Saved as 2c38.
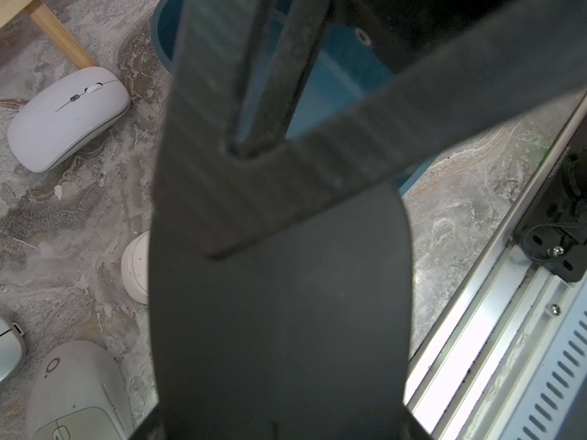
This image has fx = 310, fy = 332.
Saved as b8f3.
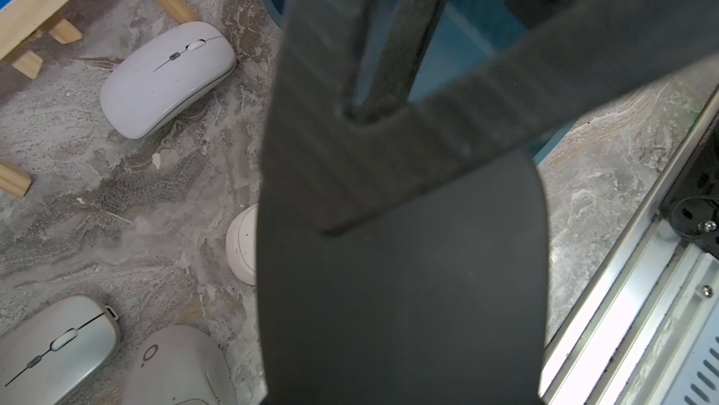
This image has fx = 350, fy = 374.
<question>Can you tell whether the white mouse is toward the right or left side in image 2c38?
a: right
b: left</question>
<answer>b</answer>
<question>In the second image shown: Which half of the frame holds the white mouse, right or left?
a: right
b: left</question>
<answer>b</answer>
